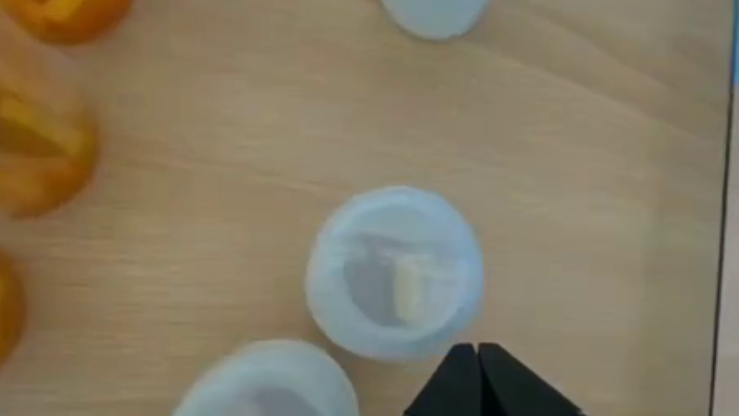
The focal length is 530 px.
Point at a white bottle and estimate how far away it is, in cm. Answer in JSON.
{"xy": [436, 13], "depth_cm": 15.4}
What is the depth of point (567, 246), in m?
0.161
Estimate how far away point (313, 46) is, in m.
0.152
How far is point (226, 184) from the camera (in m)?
0.144
